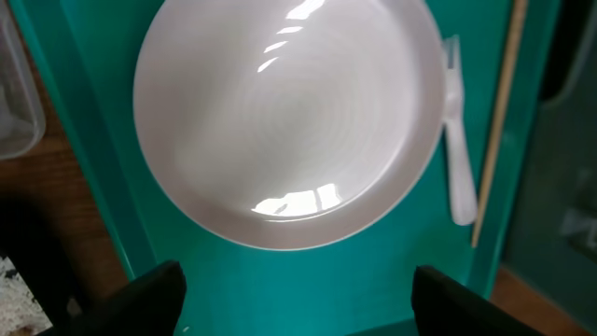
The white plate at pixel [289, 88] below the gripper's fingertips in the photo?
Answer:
No.
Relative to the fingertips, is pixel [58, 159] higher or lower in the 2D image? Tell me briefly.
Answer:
Pixel [58, 159] is higher in the 2D image.
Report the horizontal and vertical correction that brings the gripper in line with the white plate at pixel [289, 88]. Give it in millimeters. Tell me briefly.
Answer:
Approximately 6 millimetres to the left and 34 millimetres up.
